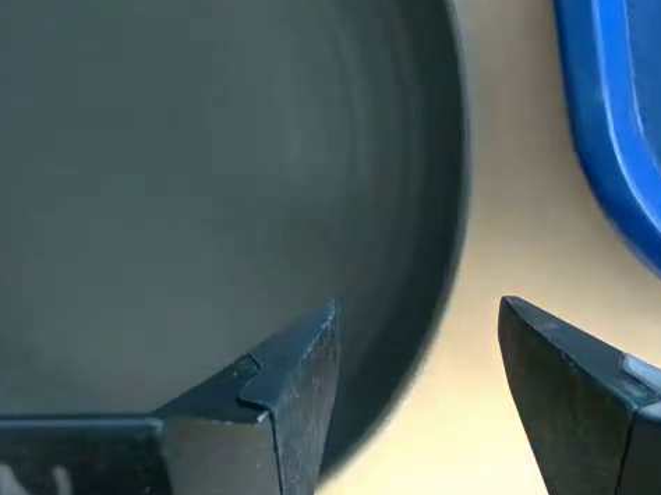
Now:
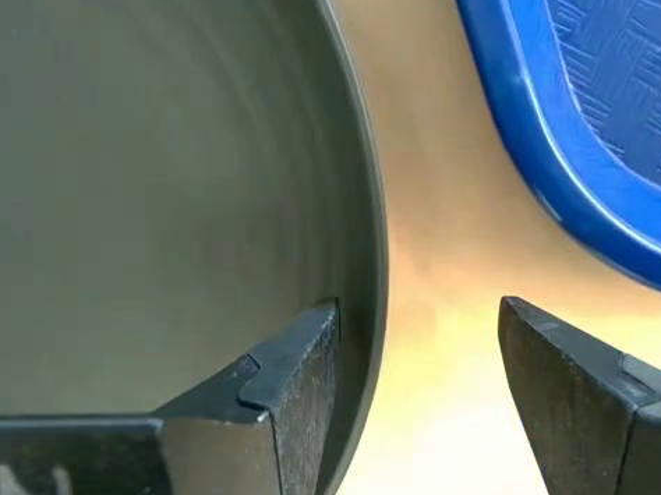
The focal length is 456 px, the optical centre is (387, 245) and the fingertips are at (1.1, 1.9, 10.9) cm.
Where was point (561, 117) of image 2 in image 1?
[626, 136]
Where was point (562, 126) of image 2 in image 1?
[627, 143]
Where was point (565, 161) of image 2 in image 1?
[626, 171]
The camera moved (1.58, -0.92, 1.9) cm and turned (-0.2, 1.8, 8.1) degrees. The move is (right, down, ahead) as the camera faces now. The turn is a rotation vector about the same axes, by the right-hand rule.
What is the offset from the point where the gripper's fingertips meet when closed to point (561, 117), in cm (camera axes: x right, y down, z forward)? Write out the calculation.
Same point in image 1: (626, 136)
Lens distortion: small
With the camera's turn undone = (626, 136) rotated by (0.2, -1.8, -8.1) degrees = (591, 105)
Disparity in x = 591 - 561 = 30 px
Pixels from centre = 591 - 387 = 204 px
Depth = (focal length * move right - pixels from centre * move ahead) / disparity = (456 * 1.58 - 204 * 1.9) / 30 = (720.48 - 387.6) / 30 = 332.88 / 30 = 11.1 cm
Right of the camera = (x - centre x) * depth / focal length = (561 - 387) * 11.1 / 456 = 4.2 cm
Down from the camera = (y - centre y) * depth / focal length = (117 - 245) * 11.1 / 456 = -3.1 cm
Offset = (right, down, depth) - fingertips = (4.2, -3.1, 11.1) - (1.1, 1.9, 10.9) = (3.1, -5.0, 0.2) cm
Would the fingertips close on that exact spot? no
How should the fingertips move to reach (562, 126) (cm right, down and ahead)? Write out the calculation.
Same point in image 1: (627, 143)
Lens distortion: small
With the camera's turn undone = (627, 143) rotated by (0.2, -1.8, -8.1) degrees = (593, 112)
Disparity in x = 593 - 562 = 31 px
Pixels from centre = 593 - 387 = 206 px
Depth = (focal length * move right - pixels from centre * move ahead) / disparity = (456 * 1.58 - 206 * 1.9) / 31 = (720.48 - 391.4) / 31 = 329.08 / 31 = 10.6 cm
Right of the camera = (x - centre x) * depth / focal length = (562 - 387) * 10.6 / 456 = 4.1 cm
Down from the camera = (y - centre y) * depth / focal length = (126 - 245) * 10.6 / 456 = -2.8 cm
Offset = (right, down, depth) - fingertips = (4.1, -2.8, 10.6) - (1.1, 1.9, 10.9) = (3.0, -4.7, -0.3) cm
Would the fingertips close on that exact spot? no
